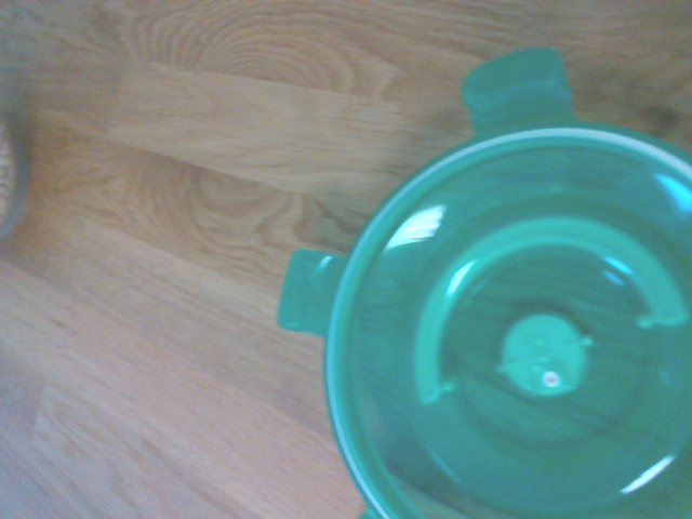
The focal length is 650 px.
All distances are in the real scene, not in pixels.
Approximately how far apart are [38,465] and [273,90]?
11.23 inches

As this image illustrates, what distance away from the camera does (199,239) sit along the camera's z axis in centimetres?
35.3

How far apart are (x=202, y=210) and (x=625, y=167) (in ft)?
0.710

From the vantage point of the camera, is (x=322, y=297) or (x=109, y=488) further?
(x=109, y=488)

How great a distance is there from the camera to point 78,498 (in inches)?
15.62

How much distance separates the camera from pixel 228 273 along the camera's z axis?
33.9 cm

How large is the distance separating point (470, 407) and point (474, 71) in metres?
0.126

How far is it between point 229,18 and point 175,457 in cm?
23.6

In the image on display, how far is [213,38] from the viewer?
359mm

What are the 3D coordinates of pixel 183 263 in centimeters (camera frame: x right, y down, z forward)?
(-9.0, 0.5, 35.9)

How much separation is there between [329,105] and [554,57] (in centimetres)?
12.4

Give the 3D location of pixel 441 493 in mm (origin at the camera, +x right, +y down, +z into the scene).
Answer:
(36, 92, 253)

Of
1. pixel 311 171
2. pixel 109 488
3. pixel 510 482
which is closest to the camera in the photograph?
pixel 510 482

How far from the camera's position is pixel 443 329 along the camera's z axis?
26.1 centimetres

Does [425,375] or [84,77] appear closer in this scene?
[425,375]

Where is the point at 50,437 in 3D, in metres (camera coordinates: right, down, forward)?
(-0.187, 0.116, 0.417)

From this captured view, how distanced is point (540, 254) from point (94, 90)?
0.308 metres

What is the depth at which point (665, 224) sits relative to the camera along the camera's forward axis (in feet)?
0.713

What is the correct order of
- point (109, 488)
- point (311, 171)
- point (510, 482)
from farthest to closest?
point (109, 488), point (311, 171), point (510, 482)

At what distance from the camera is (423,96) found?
28.1 cm

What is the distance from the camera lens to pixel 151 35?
0.390 meters

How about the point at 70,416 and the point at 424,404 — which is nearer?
the point at 424,404

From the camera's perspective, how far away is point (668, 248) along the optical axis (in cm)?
21.8
